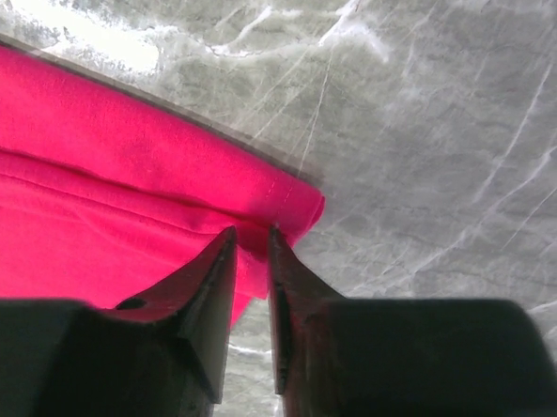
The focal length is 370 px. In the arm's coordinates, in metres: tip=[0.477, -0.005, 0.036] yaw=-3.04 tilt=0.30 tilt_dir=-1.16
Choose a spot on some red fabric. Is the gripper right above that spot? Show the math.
Red fabric: at (90, 192)
Where the gripper would land: (254, 218)
Offset right in the image ≈ -0.071 m
Offset up in the image ≈ 0.009 m
Image right, in the arm's axes = (cos(yaw), sin(yaw)) = (cos(-3.04), sin(-3.04)) = (-0.995, -0.101)
Image up, in the arm's axes = (-sin(yaw), cos(yaw)) = (0.101, -0.995)
Move = offset right · image right + offset up · image up = -0.071 · (-0.995, -0.101) + 0.009 · (0.101, -0.995) = (0.072, -0.002) m
Target = tip + move = (0.477, -0.005) + (0.072, -0.002) = (0.549, -0.007) m
Distance to move = √(0.072² + (-0.002)²) = 0.072 m
Lined up (within 0.02 m)? 0.072 ≥ 0.02, so no
